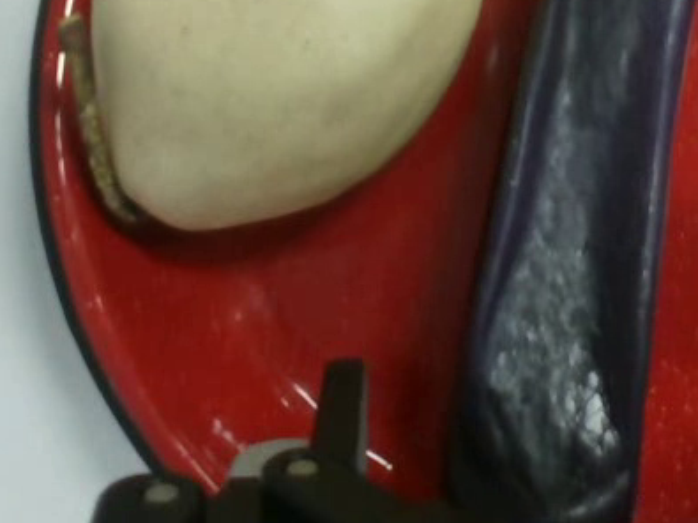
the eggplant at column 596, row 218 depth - 20.0 cm.
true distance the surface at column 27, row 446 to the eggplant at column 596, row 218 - 13.8 cm.
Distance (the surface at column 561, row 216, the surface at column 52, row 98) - 10.4 cm.
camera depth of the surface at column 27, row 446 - 25.0 cm.
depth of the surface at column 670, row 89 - 20.3 cm.
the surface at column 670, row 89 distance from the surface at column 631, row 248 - 3.3 cm.
